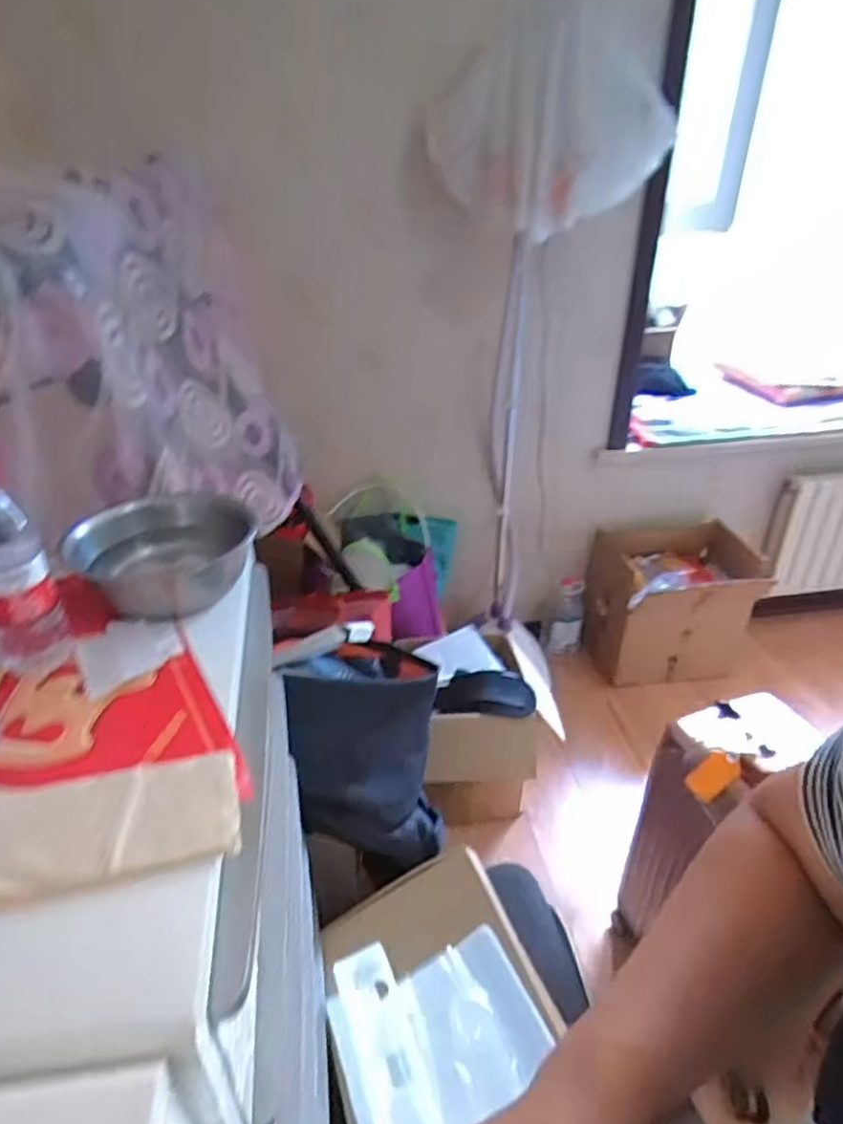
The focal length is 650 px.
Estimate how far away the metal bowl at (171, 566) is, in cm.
74.3
